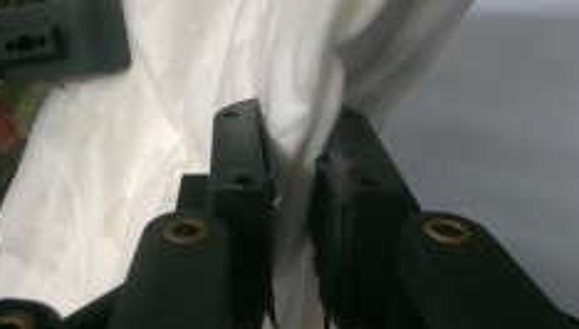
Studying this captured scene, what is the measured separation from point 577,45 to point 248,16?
0.198 meters

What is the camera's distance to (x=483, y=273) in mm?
65

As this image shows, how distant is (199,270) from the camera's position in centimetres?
6.3

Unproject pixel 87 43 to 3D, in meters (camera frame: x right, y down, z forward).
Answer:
(-0.060, -0.036, 0.152)

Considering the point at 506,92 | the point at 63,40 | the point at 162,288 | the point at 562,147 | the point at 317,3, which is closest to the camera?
the point at 162,288

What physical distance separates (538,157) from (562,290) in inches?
2.28

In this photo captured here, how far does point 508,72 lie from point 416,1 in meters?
0.190

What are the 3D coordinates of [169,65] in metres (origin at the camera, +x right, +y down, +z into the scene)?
(-0.034, -0.028, 0.148)

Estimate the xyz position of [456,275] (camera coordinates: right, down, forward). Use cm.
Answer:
(1.9, 1.2, 6.5)

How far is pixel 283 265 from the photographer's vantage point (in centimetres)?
9.6

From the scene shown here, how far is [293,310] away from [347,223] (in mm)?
30

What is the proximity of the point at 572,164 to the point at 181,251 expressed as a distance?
0.696 ft

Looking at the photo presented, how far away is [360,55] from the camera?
0.097 meters

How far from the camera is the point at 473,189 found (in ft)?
0.820

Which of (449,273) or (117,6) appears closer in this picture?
(449,273)

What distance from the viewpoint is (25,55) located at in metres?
0.150

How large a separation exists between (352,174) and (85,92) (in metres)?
0.112

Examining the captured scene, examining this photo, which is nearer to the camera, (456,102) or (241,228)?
(241,228)

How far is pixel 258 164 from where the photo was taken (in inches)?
3.17

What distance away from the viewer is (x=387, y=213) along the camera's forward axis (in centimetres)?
7.7

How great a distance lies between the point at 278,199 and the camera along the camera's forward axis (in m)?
0.093

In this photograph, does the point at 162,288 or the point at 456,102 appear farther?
the point at 456,102

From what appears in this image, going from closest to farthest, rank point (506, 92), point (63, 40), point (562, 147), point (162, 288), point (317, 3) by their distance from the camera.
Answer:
point (162, 288) → point (317, 3) → point (63, 40) → point (562, 147) → point (506, 92)
